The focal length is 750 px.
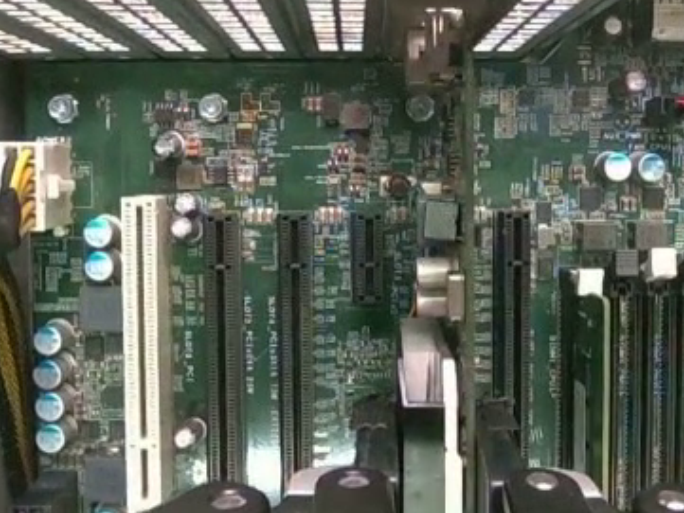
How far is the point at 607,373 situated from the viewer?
188 mm

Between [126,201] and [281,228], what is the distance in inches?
1.64

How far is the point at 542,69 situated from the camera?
208 millimetres

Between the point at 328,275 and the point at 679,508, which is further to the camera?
the point at 328,275

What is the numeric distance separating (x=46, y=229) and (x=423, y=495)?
0.446 ft

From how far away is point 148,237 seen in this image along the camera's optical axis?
0.204 m

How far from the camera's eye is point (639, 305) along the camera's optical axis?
0.686ft

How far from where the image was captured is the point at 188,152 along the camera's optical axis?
212 millimetres

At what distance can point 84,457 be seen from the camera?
221 mm

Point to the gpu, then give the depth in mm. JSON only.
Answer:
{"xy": [432, 387], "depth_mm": 141}

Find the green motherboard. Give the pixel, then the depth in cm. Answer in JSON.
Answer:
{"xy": [302, 141], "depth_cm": 21.2}

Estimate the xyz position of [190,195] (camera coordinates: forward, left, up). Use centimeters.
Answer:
(20.8, 4.1, 1.7)

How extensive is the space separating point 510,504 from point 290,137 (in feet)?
0.439

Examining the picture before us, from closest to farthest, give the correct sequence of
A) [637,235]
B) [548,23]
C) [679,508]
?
[679,508], [548,23], [637,235]

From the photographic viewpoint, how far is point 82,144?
213 millimetres

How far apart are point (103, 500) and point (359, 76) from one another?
0.140m

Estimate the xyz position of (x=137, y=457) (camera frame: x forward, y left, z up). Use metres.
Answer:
(0.210, 0.055, -0.054)

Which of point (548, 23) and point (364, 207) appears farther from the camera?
point (364, 207)

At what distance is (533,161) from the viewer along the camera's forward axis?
211 millimetres
